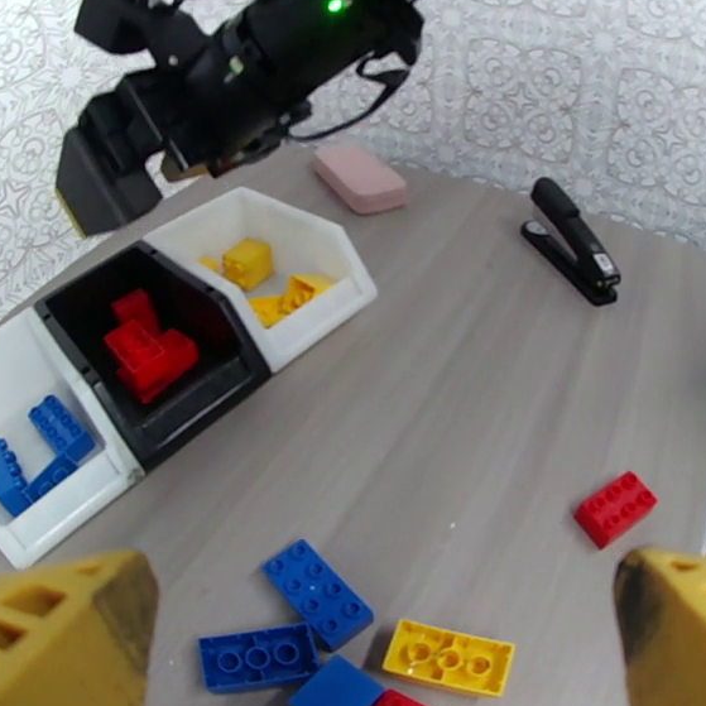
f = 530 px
Once the image is turned upside down by a half-turn rotation, is the blue lego near (320, 596) on the right or left of the yellow brick near (460, 663)?
A. left
B. right
B
Should a person facing the camera turn left to look at the yellow brick near (460, 663)?
A. no
B. yes
B
